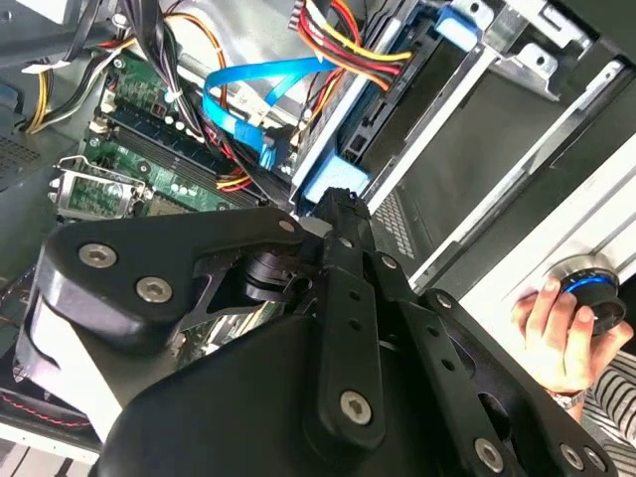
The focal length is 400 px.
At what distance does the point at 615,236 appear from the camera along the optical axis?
1.273 feet

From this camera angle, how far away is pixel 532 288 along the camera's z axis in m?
0.42

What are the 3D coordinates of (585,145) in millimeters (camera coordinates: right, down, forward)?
(112, -38, 161)

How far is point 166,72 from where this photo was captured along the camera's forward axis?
0.23 meters

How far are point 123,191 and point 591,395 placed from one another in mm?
685

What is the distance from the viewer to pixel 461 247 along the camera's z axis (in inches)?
7.65

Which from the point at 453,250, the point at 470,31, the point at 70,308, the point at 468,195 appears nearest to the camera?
the point at 70,308

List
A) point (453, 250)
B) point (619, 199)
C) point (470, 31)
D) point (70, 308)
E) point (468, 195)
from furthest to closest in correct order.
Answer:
point (619, 199)
point (468, 195)
point (453, 250)
point (470, 31)
point (70, 308)

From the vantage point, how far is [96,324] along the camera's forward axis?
65mm

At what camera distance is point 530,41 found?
15.8 centimetres

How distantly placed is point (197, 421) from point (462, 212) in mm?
215

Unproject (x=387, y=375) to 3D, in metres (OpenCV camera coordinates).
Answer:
(0.015, 0.029, 0.083)

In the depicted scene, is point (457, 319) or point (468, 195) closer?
point (457, 319)

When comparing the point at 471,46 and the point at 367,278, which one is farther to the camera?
the point at 471,46

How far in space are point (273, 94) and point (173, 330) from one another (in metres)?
0.23

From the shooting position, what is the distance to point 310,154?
19.6 centimetres

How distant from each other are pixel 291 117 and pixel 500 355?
26.9 centimetres

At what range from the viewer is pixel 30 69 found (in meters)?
0.22

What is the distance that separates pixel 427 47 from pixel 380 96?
0.03 meters

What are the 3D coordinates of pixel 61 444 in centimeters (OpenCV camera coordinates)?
(-19.1, 15.6, 29.2)

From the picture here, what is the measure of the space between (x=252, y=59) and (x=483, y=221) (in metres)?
0.22

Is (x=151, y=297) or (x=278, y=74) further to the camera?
(x=278, y=74)

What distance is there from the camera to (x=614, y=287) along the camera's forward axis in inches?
15.08
